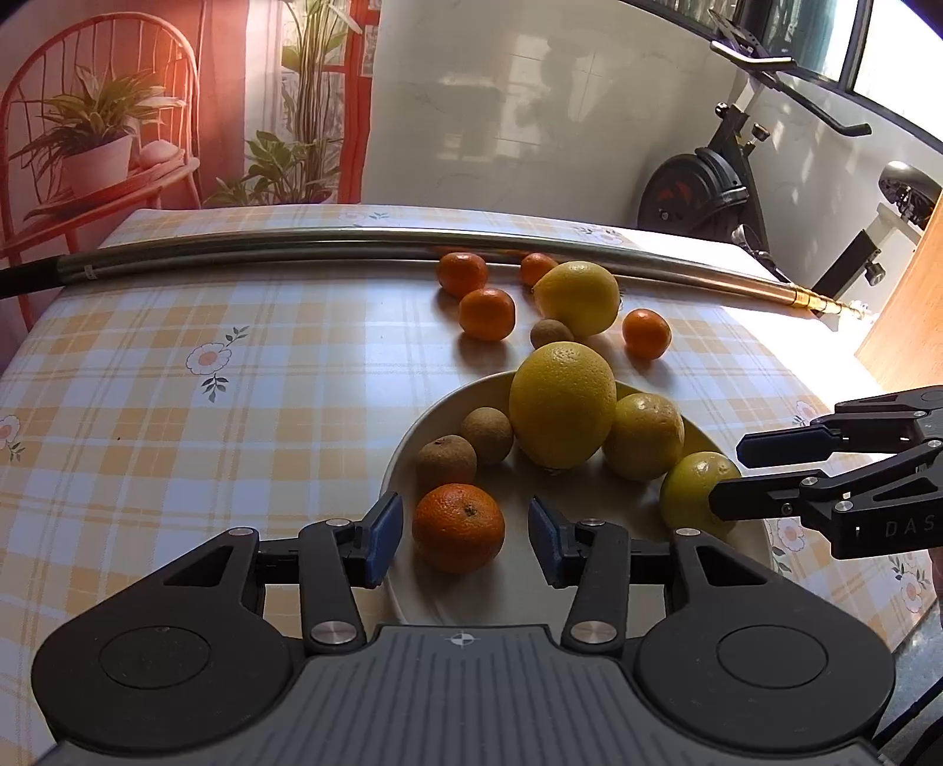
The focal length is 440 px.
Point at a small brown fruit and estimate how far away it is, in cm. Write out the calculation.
Pixel: (486, 426)
Endpoints: (474, 410), (504, 458)
Span in pixels = sqrt((504 - 474)^2 + (458 - 410)^2) = 57 px
True span: about 2.7 cm
Distance = focal length * true span / span in pixels = 440 * 2.7 / 57 = 20.8 cm
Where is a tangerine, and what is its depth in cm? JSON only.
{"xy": [457, 522], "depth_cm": 14.6}
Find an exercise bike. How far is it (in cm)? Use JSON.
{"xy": [702, 195], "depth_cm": 107.5}
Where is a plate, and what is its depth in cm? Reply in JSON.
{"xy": [508, 591], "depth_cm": 17.4}
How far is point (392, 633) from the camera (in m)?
0.06
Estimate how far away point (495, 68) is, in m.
1.08
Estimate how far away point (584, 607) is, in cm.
6.7
